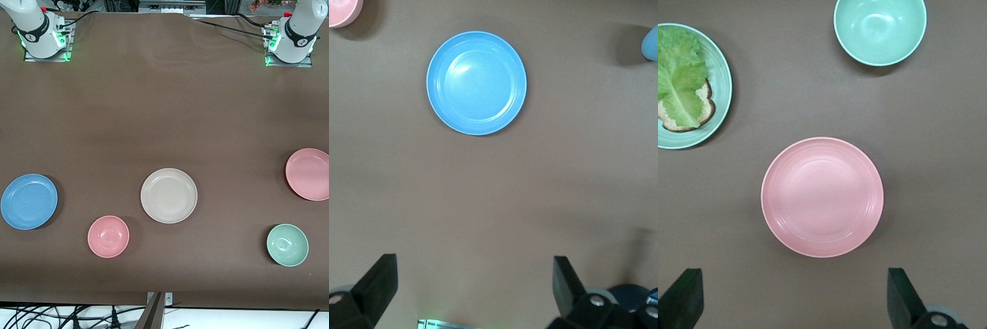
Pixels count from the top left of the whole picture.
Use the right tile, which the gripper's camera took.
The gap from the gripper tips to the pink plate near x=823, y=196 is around 36.2 cm.
